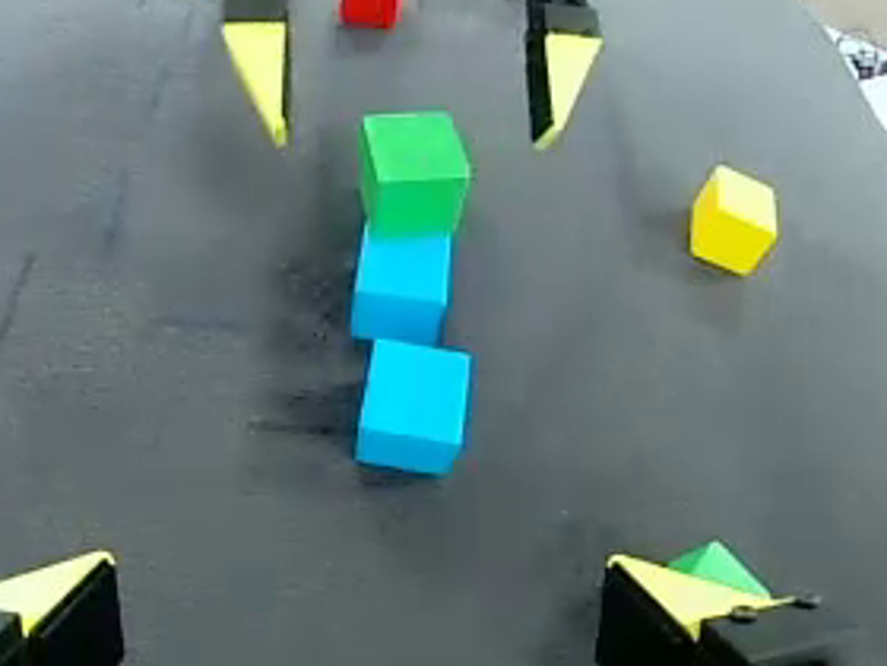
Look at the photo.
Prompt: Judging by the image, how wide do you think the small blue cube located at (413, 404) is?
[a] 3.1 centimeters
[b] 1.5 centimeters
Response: a

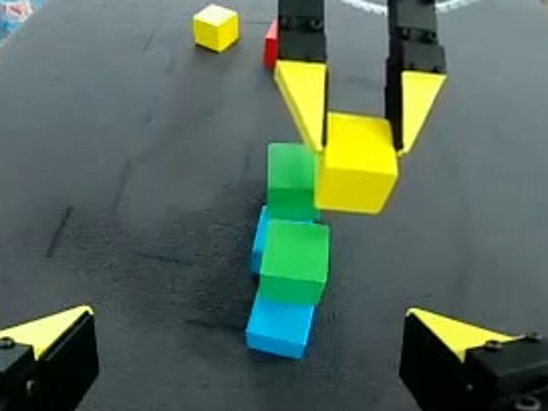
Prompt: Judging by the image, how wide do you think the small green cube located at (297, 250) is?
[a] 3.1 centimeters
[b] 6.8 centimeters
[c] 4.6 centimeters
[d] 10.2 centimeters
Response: a

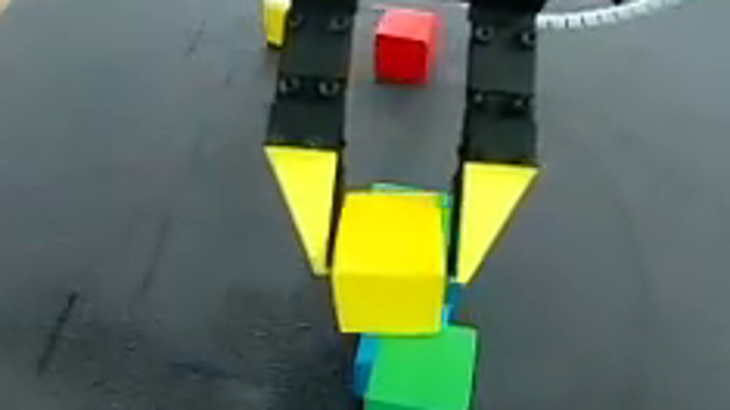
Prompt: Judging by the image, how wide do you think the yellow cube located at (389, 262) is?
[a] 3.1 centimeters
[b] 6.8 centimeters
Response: a

